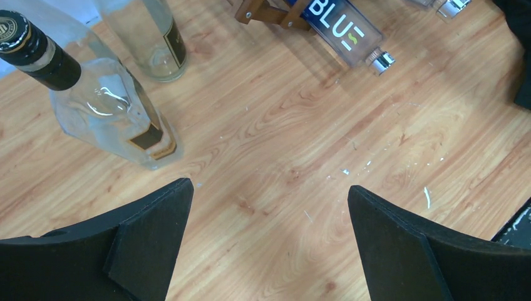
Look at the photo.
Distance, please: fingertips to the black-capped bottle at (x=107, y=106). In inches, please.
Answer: 6.9 in, roughly.
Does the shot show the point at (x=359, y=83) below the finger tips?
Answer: No.
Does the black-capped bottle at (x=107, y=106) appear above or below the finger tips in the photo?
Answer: In the photo, the black-capped bottle at (x=107, y=106) is above the finger tips.
